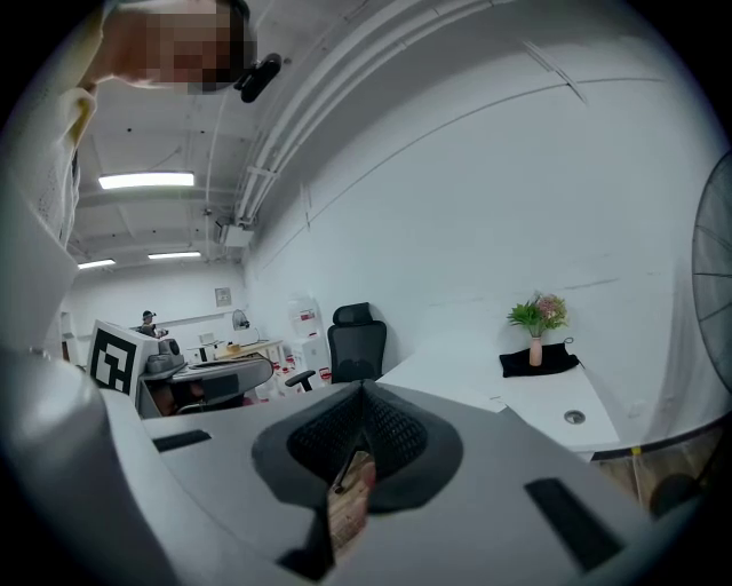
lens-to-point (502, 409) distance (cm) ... 38.1
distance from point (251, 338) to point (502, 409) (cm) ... 286.5
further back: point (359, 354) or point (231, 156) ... point (231, 156)
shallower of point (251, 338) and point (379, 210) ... point (379, 210)
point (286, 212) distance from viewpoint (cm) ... 213.2
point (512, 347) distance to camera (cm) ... 68.6
